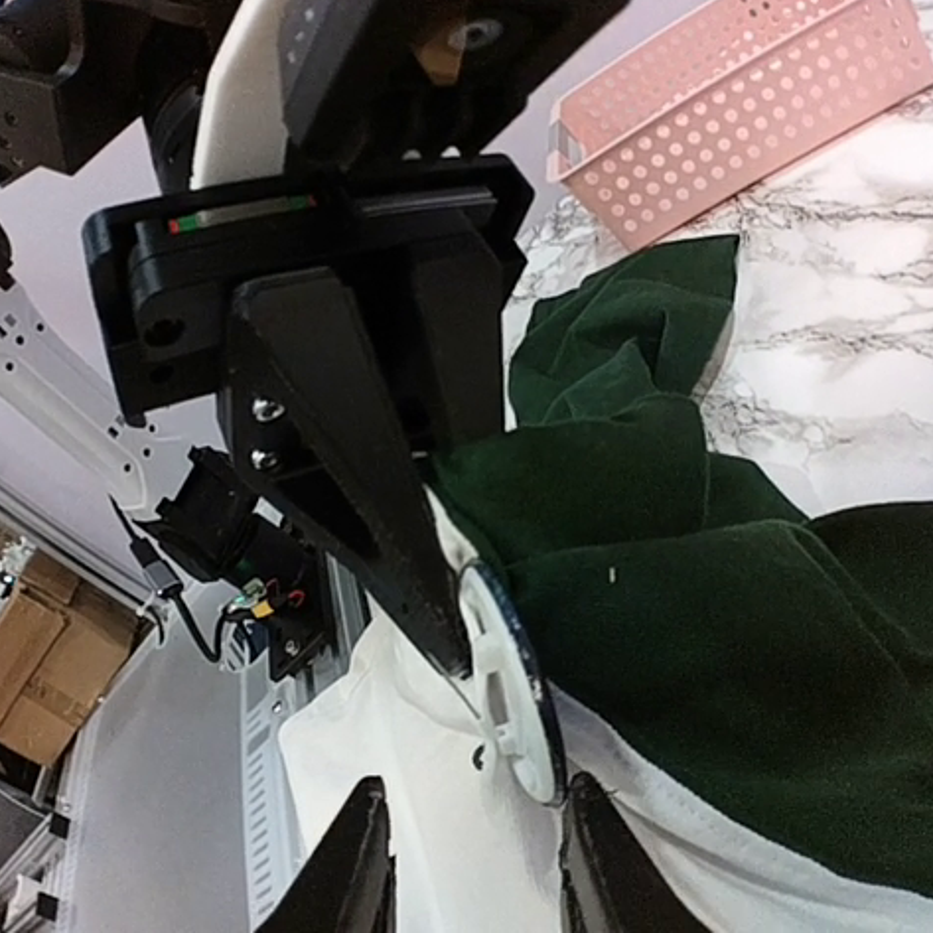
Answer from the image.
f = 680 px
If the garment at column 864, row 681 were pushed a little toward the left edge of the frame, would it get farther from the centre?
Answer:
No
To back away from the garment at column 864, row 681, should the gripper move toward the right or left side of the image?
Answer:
Left
